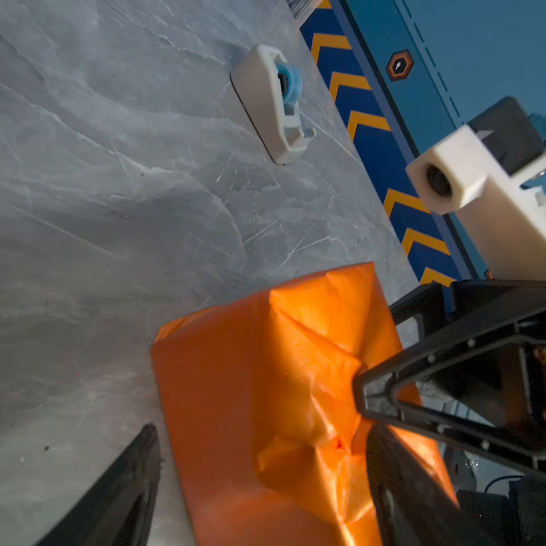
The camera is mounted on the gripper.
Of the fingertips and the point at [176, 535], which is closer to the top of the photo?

The fingertips are closer to the top edge than the point at [176, 535].

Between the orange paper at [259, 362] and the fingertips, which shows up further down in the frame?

In the frame, the fingertips appear further down.

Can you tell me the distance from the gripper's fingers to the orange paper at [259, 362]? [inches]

Around 1.4 in to the orange paper at [259, 362].

